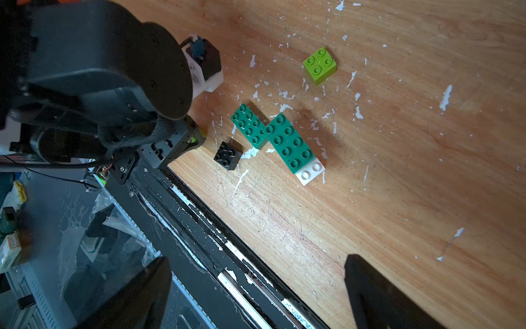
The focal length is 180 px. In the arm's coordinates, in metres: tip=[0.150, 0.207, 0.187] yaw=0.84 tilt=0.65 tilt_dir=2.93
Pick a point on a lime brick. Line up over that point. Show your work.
Lime brick: at (320, 64)
Spot straight below the gripper: (302, 211)
Gap right in the picture ≈ 0.028 m
Gap up in the picture ≈ 0.183 m
Picture right, in the arm's axes = (cos(yaw), sin(yaw)) = (cos(0.84), sin(0.84)) = (0.667, 0.745)
Picture up, in the arm's axes = (-sin(yaw), cos(yaw)) = (-0.745, 0.667)
Move = gap right × picture right + gap up × picture up = 0.028 × (0.667, 0.745) + 0.183 × (-0.745, 0.667) = (-0.118, 0.143) m
New position = tip + move = (0.150, 0.207) + (-0.118, 0.143) = (0.032, 0.350) m
Distance to move = √((-0.118)² + 0.143²) = 0.185 m
Lined up before moving (within 0.02 m)? 0.185 ≥ 0.02, so no
